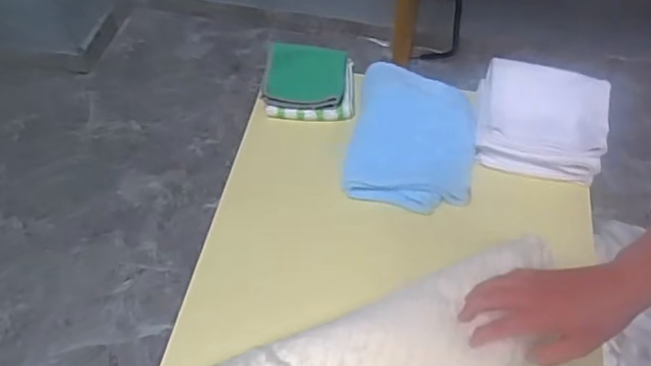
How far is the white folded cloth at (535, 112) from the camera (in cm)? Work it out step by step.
Edge pixels: (476, 120), (608, 120)
Real size: about 18.8 cm
Size in pixels = 608 - 476 = 132 px
Focal length: about 550 px
Distance = focal length * real size / size in pixels = 550 * 18.8 / 132 = 78.3 cm
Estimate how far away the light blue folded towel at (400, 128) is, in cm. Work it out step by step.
Edge pixels: (408, 70), (409, 211)
Real size: about 19.9 cm
Size in pixels = sqrt((409 - 408)^2 + (211 - 70)^2) = 141 px
Distance = focal length * real size / size in pixels = 550 * 19.9 / 141 = 77.6 cm
